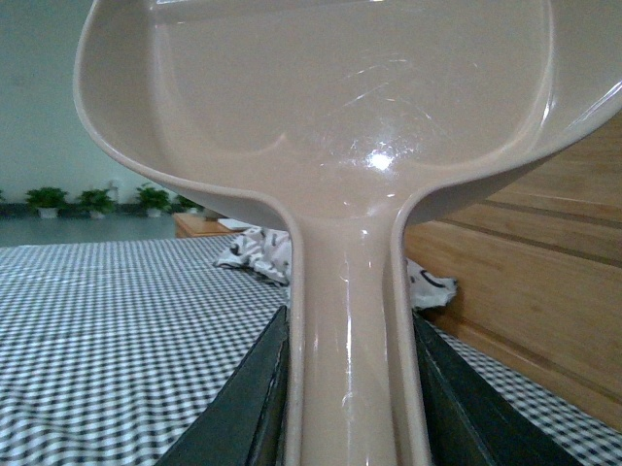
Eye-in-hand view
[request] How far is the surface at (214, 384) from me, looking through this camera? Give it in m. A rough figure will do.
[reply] 0.61 m or so.
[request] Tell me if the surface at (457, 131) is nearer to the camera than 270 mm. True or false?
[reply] true
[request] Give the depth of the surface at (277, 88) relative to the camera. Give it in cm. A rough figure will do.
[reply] Maybe 18 cm.
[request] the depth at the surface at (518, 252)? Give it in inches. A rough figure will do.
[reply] Close to 28 in.
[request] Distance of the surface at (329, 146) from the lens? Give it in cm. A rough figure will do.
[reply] About 16 cm from the camera.
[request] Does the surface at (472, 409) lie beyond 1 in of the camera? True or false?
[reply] true
